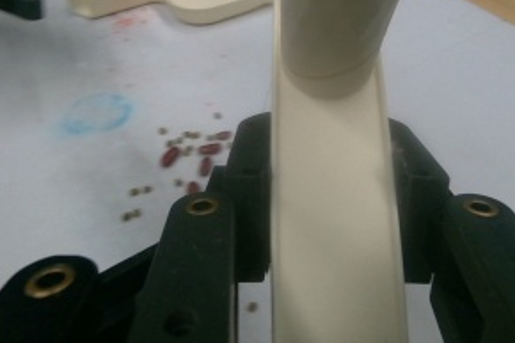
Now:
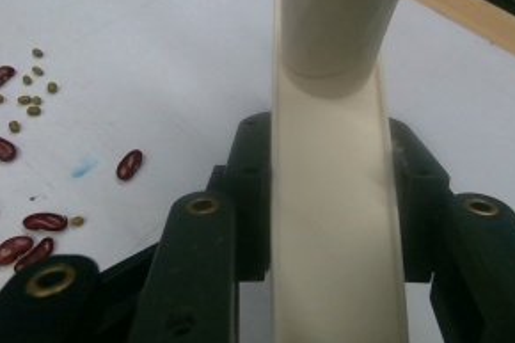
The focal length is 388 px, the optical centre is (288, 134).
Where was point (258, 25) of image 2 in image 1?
[482, 100]
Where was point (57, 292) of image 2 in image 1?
on the gripper
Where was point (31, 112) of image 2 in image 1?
hidden
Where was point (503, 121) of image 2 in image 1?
out of view
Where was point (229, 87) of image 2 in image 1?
[463, 148]
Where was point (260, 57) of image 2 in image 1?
[486, 126]
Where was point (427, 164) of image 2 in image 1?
on the gripper
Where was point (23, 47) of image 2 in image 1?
hidden
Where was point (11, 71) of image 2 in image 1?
hidden
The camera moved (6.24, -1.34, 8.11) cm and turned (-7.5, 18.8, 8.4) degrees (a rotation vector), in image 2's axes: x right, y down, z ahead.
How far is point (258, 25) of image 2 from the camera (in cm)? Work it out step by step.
Match in image 1: (482, 100)
Lens distortion: small
Without the rotation = (482, 100) rotated by (7.5, -18.8, -8.4) degrees = (334, 36)
Disparity in x = 334 − 258 = 76 px
Pixels from centre = 334 − 288 = 46 px
Depth = (focal length × move right − pixels from centre × move ahead) / disparity = (388 × 6.24 − 46 × 8.11) / 76 = (2421.12 − 373.06) / 76 = 2048.06 / 76 = 26.9 cm
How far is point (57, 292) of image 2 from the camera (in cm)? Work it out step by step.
Match in image 1: it moves with the camera, so can't triangulate
Depth ≈ 5.5 cm
